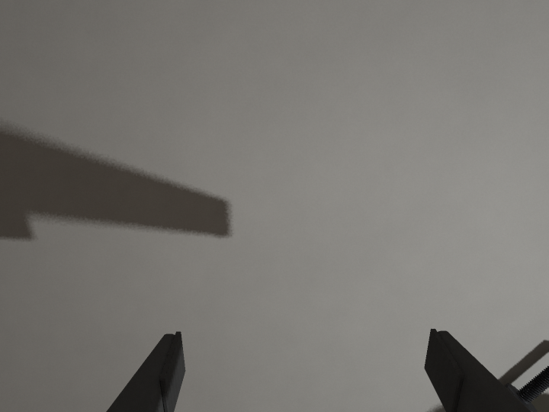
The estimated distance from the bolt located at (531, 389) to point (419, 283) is 92 millimeters.
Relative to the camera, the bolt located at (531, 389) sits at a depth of 211 millimeters.
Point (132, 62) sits 160 millimeters from the camera.
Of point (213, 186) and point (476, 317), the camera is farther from point (476, 317).
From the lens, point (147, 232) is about 187 millimeters away.
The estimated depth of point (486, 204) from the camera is 185 millimeters.
